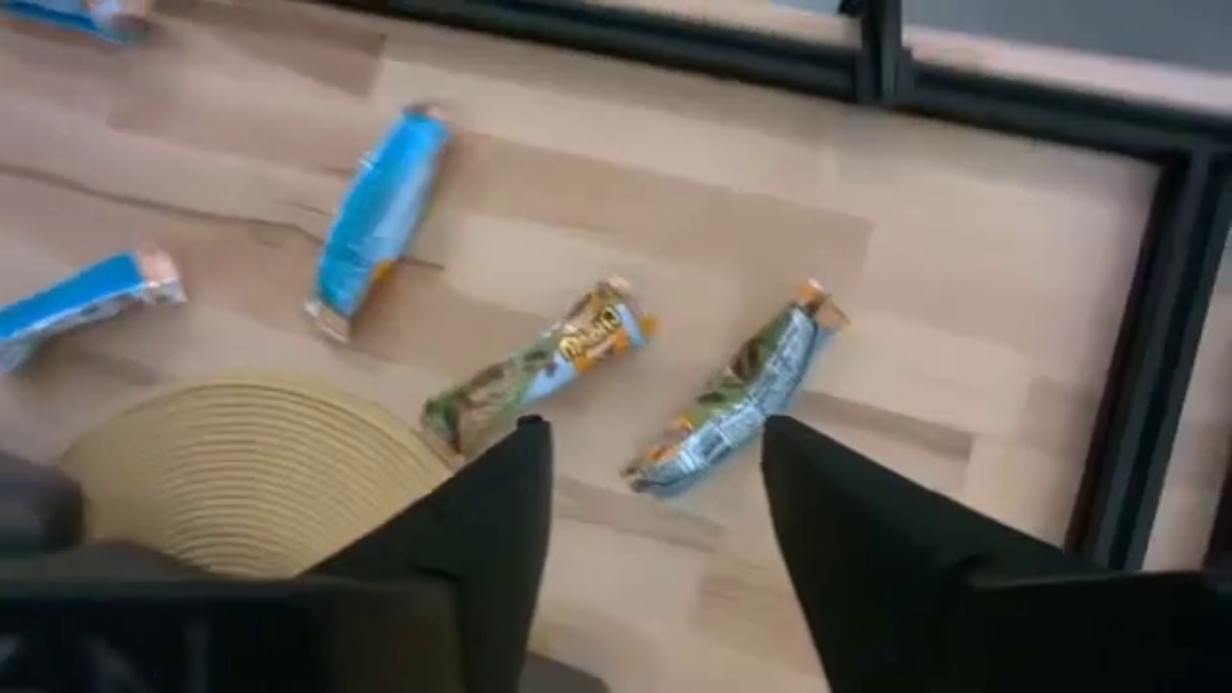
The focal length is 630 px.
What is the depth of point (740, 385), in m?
0.291
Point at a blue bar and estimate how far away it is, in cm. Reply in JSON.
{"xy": [376, 218], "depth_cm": 31.8}
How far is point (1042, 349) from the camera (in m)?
0.283
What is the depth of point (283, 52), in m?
0.359
